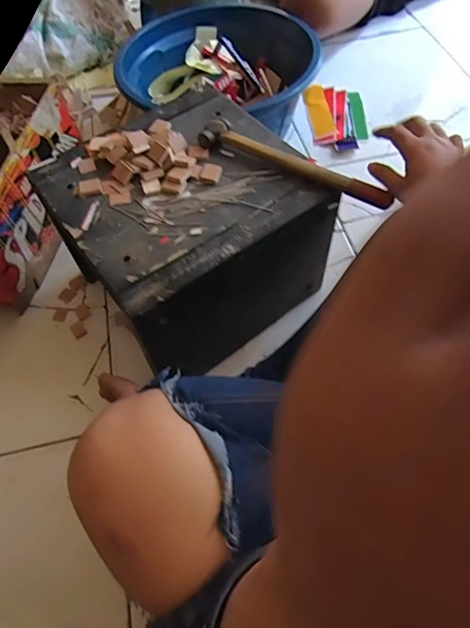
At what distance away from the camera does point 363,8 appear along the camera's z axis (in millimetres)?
939

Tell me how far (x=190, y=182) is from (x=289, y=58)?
0.55 meters

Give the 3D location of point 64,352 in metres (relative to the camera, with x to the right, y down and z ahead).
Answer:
(-0.248, 0.056, 0.636)

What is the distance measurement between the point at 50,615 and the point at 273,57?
3.271 feet

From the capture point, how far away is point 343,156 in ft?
2.68

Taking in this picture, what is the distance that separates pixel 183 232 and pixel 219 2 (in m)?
0.67

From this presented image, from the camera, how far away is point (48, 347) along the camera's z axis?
25.33 inches

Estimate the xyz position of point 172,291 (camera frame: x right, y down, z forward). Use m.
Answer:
(-0.061, -0.022, 0.430)

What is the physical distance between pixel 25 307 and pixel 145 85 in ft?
1.59

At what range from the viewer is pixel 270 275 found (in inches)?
21.82

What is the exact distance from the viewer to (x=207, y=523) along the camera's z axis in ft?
1.09

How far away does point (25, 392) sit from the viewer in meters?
0.61

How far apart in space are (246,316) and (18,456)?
1.130 ft

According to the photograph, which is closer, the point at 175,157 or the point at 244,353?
the point at 175,157

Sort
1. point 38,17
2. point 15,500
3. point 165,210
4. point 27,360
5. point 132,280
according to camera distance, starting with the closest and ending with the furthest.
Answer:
point 132,280
point 165,210
point 15,500
point 27,360
point 38,17

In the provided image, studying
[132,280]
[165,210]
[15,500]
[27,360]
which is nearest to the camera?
[132,280]

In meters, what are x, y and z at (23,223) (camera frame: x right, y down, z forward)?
(-0.310, -0.133, 0.641)

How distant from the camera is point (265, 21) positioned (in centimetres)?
84.5

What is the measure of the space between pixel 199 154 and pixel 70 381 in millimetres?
352

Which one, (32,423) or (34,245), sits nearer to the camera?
(32,423)

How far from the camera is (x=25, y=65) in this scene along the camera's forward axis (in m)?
0.97

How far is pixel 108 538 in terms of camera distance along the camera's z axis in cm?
34.3

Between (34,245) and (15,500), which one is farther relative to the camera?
(34,245)
